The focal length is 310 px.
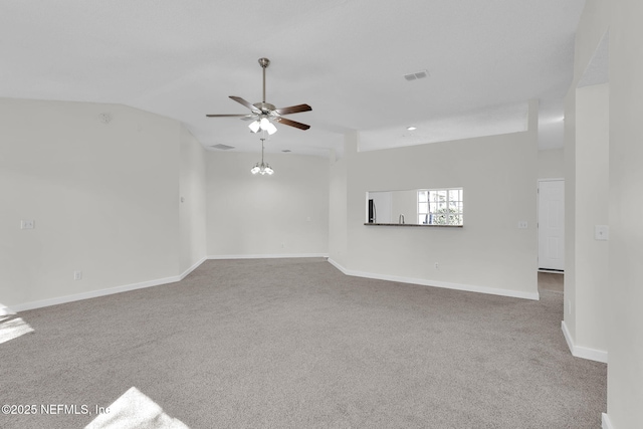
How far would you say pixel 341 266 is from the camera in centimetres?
679

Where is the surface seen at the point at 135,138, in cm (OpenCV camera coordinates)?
(-300, -123, 503)

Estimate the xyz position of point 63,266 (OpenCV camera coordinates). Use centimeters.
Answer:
(-364, 74, 442)

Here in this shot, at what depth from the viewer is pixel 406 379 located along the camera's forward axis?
230cm

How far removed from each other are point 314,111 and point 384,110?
3.65 ft

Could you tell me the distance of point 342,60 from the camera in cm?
340

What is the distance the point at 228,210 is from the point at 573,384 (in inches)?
301

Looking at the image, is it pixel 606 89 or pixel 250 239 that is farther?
pixel 250 239

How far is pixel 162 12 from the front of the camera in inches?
101

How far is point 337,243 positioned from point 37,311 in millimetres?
5216

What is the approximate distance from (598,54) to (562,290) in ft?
14.0

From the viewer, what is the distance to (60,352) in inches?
109

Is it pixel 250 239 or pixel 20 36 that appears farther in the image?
pixel 250 239

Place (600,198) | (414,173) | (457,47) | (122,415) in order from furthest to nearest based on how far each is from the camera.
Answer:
(414,173) > (457,47) > (600,198) > (122,415)

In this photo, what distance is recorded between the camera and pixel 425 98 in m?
4.52

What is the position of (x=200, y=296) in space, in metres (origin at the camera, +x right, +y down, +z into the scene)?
(-1.79, 1.22, 4.62)

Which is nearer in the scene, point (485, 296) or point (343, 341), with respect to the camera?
point (343, 341)

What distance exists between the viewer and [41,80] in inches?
147

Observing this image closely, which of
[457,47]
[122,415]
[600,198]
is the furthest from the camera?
[457,47]

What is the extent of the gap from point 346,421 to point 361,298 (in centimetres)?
270

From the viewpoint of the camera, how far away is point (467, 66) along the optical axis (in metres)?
3.53

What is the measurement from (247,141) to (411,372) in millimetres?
6122

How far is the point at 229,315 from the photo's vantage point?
3.76 m
